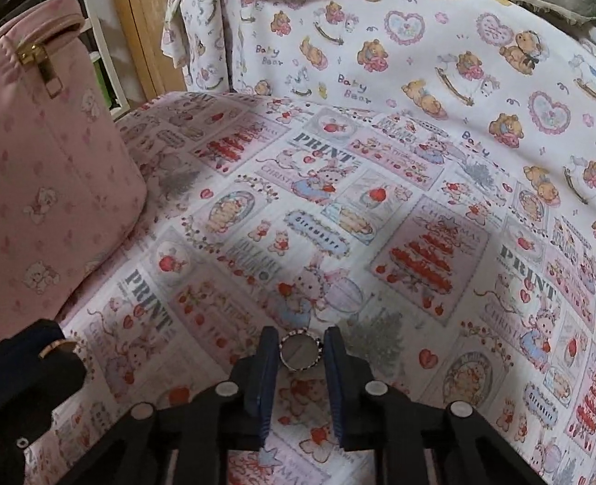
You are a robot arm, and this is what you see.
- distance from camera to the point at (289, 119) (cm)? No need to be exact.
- 23 centimetres
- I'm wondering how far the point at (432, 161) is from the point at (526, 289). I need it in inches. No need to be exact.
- 5 inches
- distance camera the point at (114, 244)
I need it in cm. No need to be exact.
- 16 centimetres
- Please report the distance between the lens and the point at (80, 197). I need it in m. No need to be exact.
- 0.12 metres
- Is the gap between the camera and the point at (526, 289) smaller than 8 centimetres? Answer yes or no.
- no
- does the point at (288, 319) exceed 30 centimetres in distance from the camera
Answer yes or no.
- no
